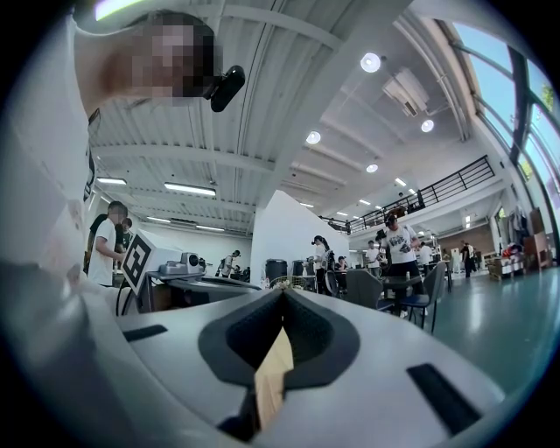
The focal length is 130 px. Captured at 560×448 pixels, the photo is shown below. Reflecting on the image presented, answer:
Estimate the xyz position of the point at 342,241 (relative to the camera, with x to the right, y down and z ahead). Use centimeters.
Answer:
(254.1, 72.1, 532.8)

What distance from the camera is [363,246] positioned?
613.0 cm

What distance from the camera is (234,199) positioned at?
351.3 cm

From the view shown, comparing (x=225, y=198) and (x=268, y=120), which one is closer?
(x=268, y=120)

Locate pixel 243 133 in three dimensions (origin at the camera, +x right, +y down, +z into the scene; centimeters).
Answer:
(-57.0, -132.2, 166.3)

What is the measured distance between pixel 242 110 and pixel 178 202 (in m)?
3.71

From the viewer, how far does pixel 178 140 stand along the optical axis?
1.60 metres

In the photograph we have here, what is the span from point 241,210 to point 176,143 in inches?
94.72

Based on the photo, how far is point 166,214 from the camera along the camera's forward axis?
13.715 ft

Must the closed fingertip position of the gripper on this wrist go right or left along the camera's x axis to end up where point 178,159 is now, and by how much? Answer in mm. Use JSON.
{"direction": "left", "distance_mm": 2029}

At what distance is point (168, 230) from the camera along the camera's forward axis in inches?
171.41

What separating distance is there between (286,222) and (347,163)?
443.6cm

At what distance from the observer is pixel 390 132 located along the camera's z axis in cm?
373.6

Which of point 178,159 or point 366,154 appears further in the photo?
point 366,154

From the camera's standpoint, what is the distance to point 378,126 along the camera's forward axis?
144.36 inches

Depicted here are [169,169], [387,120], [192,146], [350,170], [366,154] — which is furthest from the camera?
[350,170]

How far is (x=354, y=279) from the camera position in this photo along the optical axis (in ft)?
4.06

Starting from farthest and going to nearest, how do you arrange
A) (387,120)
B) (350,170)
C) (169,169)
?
(350,170) → (387,120) → (169,169)

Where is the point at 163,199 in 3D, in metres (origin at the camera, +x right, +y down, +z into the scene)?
(-3.716, -0.780, 3.243)

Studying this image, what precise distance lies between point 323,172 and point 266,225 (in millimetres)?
4509

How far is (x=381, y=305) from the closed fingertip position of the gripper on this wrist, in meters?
1.59

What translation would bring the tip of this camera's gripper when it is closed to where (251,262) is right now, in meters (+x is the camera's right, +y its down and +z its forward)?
(-0.756, 0.894, 2.999)

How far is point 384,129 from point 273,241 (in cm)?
590.5

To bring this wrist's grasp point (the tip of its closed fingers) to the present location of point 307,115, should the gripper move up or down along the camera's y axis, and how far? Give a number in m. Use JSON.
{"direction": "up", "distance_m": 1.294}

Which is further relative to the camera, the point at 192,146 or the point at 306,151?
the point at 306,151

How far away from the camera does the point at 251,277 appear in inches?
114.50

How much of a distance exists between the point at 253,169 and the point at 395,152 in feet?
20.50
